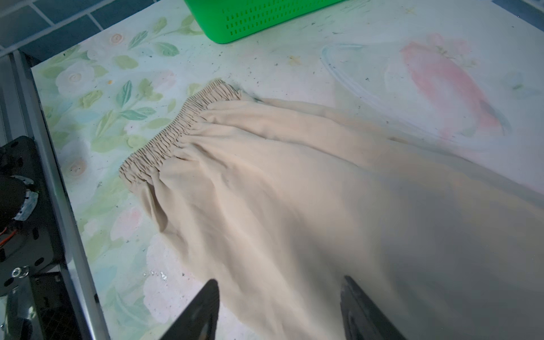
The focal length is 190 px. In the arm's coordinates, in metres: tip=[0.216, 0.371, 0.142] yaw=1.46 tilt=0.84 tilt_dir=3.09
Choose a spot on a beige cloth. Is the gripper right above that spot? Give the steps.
Beige cloth: at (286, 199)
Where the gripper would land: (280, 269)
Offset right in the image: about 0.008 m
Offset up in the image: about 0.067 m
Image right, in the arm's axes = (cos(yaw), sin(yaw)) = (cos(1.46), sin(1.46)) = (0.111, 0.994)
Image up, in the arm's axes = (-sin(yaw), cos(yaw)) = (-0.994, 0.111)
Move = offset right * image right + offset up * image up = 0.008 * (0.111, 0.994) + 0.067 * (-0.994, 0.111) = (-0.066, 0.015) m
New position = tip + move = (0.216, 0.371) + (-0.066, 0.015) = (0.150, 0.386) m
Length of the move = sqrt((-0.066)^2 + 0.015^2) = 0.068 m
Lined up (within 0.02 m)? 0.068 >= 0.02, so no
